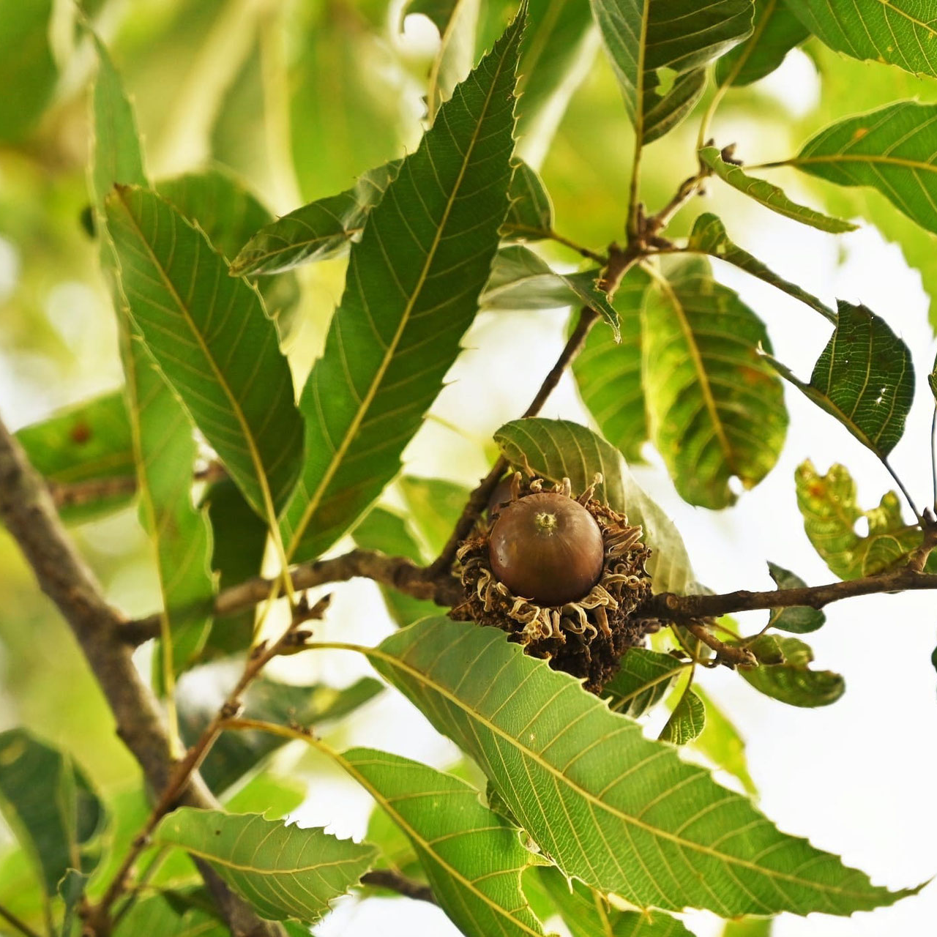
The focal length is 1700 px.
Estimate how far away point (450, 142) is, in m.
0.293
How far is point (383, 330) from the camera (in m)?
0.321
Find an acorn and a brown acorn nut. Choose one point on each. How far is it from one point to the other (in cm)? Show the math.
Acorn: at (558, 577), depth ~ 28.7 cm
Brown acorn nut: at (546, 548), depth ~ 28.6 cm
Gap across the image ~ 0.5 cm
Depth gap = 28.7 - 28.6 = 0.1 cm
Distance = sqrt(gap across the image**2 + depth gap**2) = sqrt(0.5**2 + 0.1**2) = 0.5 cm
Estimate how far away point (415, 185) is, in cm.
30.0
